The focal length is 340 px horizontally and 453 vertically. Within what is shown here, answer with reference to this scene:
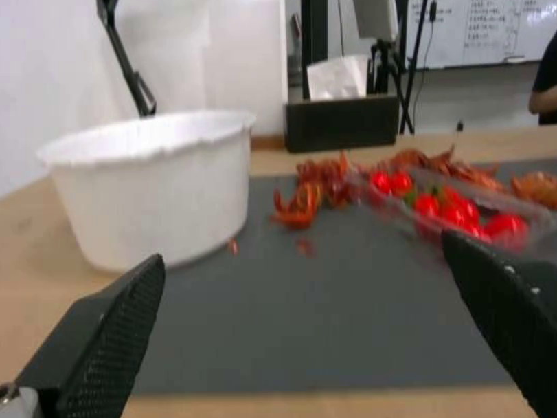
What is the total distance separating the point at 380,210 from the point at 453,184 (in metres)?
0.09

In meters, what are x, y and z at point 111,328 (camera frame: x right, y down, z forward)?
(-0.042, 0.023, 0.082)

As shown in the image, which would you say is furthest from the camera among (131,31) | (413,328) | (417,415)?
(131,31)

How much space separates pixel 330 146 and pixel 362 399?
1.732ft

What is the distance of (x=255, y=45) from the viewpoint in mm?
714

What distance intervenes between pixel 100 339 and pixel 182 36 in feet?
2.46

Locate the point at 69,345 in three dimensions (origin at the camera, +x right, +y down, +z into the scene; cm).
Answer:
(-4.8, 2.3, 7.4)

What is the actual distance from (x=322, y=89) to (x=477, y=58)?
230.4 cm

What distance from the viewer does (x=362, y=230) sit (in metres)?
0.36

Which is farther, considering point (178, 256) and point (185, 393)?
point (178, 256)

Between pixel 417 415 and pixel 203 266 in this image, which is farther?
pixel 203 266

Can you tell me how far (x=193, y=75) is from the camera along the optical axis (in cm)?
76.0

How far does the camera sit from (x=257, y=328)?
0.24 metres

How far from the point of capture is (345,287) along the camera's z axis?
27.7cm

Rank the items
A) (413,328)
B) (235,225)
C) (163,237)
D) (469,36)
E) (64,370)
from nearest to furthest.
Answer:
(64,370), (413,328), (163,237), (235,225), (469,36)

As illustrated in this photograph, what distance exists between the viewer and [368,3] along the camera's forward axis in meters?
1.36

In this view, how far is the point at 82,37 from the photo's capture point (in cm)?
73.7

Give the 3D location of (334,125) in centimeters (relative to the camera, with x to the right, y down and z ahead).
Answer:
(11.0, -12.3, 66.9)

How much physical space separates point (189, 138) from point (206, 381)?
321 millimetres

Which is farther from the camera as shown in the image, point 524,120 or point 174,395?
point 524,120

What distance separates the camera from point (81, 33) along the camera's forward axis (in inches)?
28.91

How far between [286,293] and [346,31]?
2488mm

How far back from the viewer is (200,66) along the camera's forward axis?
754mm
